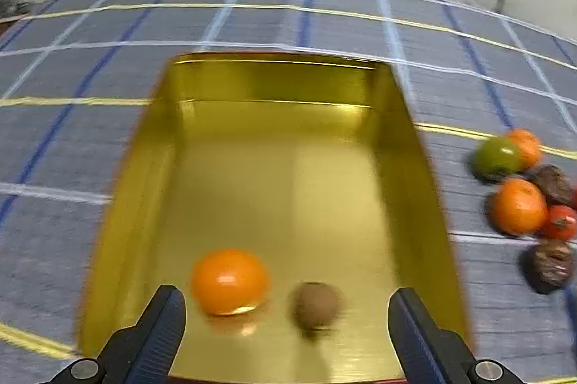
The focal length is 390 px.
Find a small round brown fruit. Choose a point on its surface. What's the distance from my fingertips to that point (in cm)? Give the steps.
Where the fingertips would meet: at (283, 291), depth: about 13.1 cm
Small round brown fruit: at (316, 300), depth: about 18.5 cm
Forward = object depth - fingertip depth = 18.5 - 13.1 = 5.4 cm
Right of the fingertips: about 1.6 cm
Down from the fingertips: about 1.9 cm
Distance = sqrt(forward^2 + right^2 + down^2) = sqrt(5.4^2 + 1.6^2 + 1.9^2) = 5.9 cm
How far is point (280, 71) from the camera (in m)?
0.29
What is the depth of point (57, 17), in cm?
44.6
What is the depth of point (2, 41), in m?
0.41
